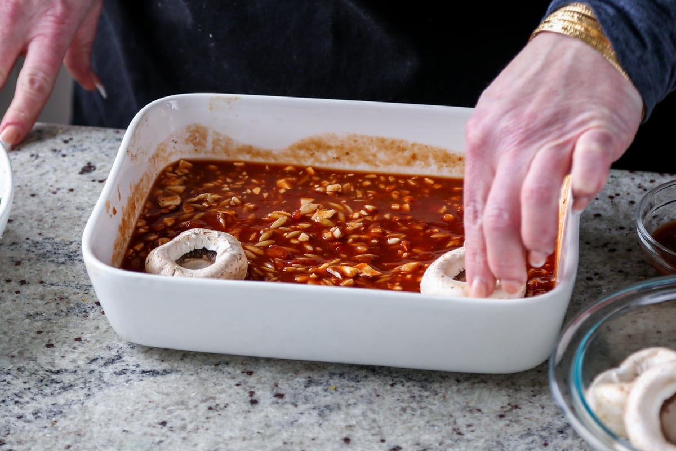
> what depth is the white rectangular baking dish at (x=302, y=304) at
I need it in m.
0.599
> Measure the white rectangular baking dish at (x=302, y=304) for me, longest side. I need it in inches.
10.3
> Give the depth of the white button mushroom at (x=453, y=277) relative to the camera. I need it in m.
0.666
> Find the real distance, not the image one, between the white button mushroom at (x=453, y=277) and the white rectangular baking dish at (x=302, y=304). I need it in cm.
11.0
